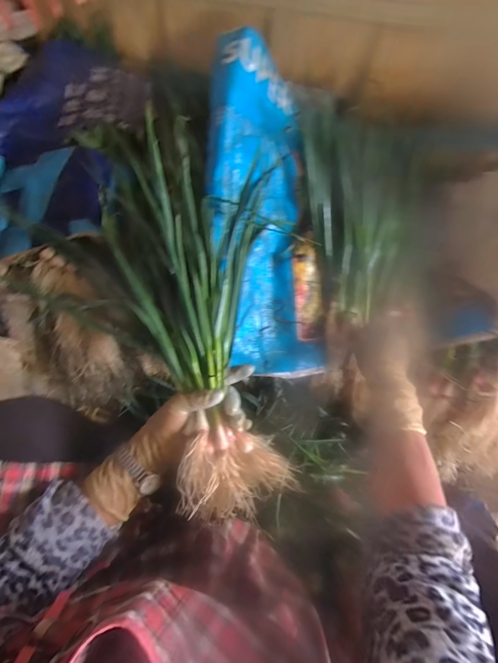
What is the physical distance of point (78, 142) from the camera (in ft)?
1.791

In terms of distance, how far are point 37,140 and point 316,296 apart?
1.951ft

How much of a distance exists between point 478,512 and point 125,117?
95.9 cm

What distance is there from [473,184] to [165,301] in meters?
0.505

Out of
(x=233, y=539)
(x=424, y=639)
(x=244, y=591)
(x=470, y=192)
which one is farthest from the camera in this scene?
(x=470, y=192)

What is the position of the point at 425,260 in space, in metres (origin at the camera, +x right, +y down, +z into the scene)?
(0.278, -0.111, 0.488)

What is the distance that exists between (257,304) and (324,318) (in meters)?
0.118

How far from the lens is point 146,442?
1.142 ft

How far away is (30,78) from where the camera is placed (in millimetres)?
626

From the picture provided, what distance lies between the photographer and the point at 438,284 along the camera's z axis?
48.2 cm

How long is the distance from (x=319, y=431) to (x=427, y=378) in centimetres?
19.5

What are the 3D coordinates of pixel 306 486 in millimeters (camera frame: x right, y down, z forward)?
(95, 258, 516)

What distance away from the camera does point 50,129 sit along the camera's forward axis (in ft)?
1.985

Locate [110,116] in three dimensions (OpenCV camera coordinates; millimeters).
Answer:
(-262, -407, 587)

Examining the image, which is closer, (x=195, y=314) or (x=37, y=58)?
(x=195, y=314)

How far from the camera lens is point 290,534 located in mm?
485

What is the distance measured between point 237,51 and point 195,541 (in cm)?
70.7

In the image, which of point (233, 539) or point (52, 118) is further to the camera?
point (52, 118)

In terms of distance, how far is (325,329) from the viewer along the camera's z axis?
517 millimetres

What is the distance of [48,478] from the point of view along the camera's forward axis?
349 mm

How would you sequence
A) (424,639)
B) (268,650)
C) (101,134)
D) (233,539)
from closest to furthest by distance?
(424,639), (268,650), (233,539), (101,134)

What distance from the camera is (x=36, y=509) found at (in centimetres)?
31.3

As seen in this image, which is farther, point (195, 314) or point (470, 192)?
point (470, 192)
